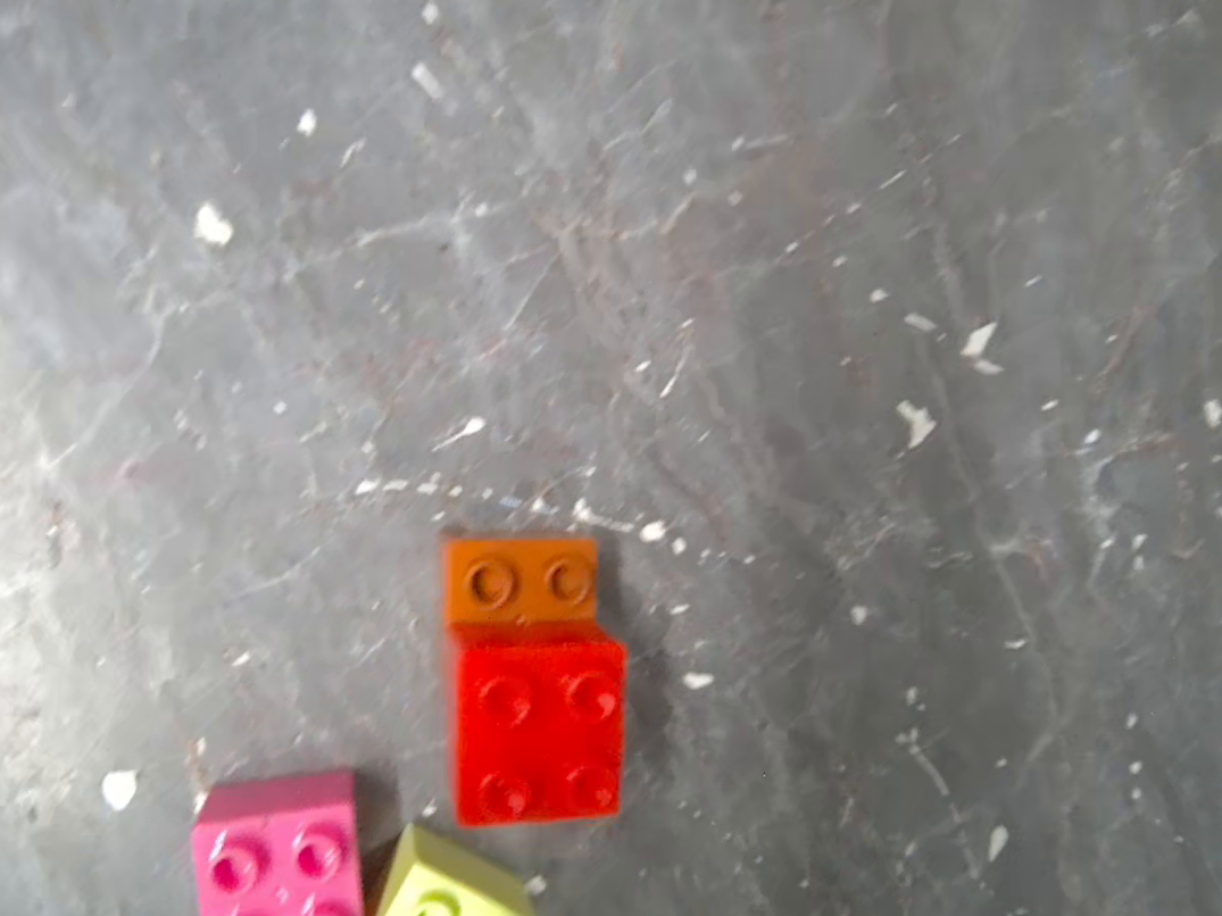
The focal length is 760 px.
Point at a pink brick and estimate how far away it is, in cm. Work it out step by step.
Position in the image: (273, 832)
Edges: (197, 886), (360, 867)
Size in pixels = sqrt((360 - 197)**2 + (886 - 867)**2) = 164 px
Physical size ~ 3.1 cm
Distance = focal length * physical size / size in pixels = 760 * 3.1 / 164 = 14.4 cm
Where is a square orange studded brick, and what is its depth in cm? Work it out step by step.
Position in the image: (516, 581)
Edges: (447, 581), (596, 581)
Size in pixels = 596 - 447 = 149 px
Physical size ~ 3.0 cm
Distance = focal length * physical size / size in pixels = 760 * 3.0 / 149 = 15.3 cm
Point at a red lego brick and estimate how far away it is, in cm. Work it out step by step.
Position in the image: (539, 681)
Edges: (455, 726), (623, 720)
Size in pixels = sqrt((623 - 455)**2 + (726 - 720)**2) = 168 px
Physical size ~ 3.1 cm
Distance = focal length * physical size / size in pixels = 760 * 3.1 / 168 = 14.0 cm
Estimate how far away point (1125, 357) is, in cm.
19.8
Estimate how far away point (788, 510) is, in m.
0.19
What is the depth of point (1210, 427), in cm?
20.5
